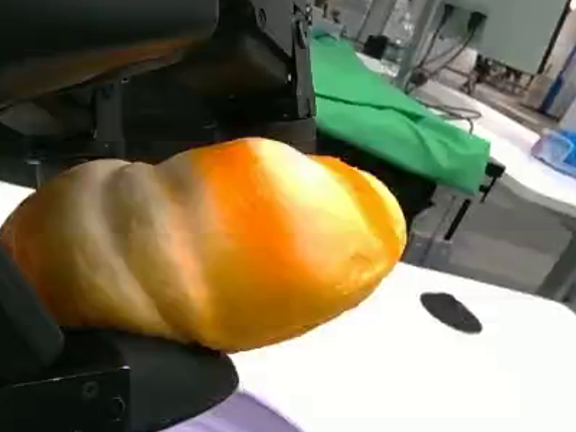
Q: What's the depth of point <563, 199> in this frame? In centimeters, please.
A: Approx. 87.4 cm
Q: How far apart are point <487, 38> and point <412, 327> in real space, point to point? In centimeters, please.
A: Approx. 85.5 cm
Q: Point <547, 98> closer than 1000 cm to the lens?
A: Yes
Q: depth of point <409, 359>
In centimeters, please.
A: Approx. 42.9 cm
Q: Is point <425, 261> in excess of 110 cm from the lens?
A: No
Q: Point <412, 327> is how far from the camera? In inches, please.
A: Approx. 18.7 in
